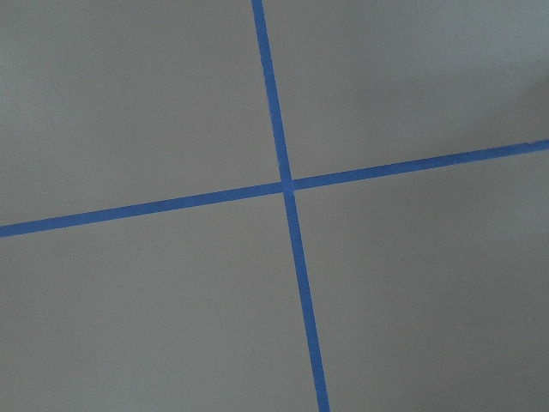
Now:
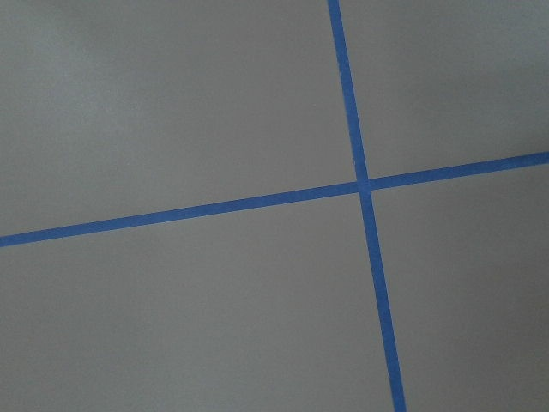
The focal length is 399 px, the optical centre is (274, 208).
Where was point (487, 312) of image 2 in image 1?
[396, 298]
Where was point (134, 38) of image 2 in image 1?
[51, 31]
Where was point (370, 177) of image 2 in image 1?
[293, 177]
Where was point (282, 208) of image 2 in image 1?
[210, 208]
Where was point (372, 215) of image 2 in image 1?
[295, 214]
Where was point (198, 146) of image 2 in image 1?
[123, 146]
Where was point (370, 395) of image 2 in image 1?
[294, 380]
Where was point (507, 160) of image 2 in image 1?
[414, 162]
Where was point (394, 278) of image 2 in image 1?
[315, 272]
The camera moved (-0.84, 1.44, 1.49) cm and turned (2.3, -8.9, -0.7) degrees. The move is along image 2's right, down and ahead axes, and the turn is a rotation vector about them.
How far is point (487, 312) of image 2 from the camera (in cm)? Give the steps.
Same point in image 1: (396, 298)
Lens distortion: small
With the camera's turn undone = (396, 298) rotated by (-2.3, 8.9, 0.7) degrees = (468, 323)
Disparity in x = 468 − 487 = -19 px
Pixels from centre = 468 − 274 = 194 px
Depth = (focal length × move right − pixels from centre × move ahead) / disparity = (399 × (-0.84) − 194 × 1.49) / (-19) = (-335.16 − 289.06) / (-19) = -624.22 / (-19) = 32.9 cm
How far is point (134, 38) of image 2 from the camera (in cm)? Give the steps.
Same point in image 1: (51, 31)
Lens distortion: small
With the camera's turn undone = (51, 31) rotated by (-2.3, 8.9, 0.7) degrees = (131, 59)
Disparity in y = 59 − 38 = 21 px
Pixels from centre = 59 − 208 = -149 px
Depth = (focal length × move down − pixels from centre × move ahead) / disparity = (399 × 1.44 − (-149) × 1.49) / 21 = (574.56 − (-222.01)) / 21 = 796.57 / 21 = 37.9 cm
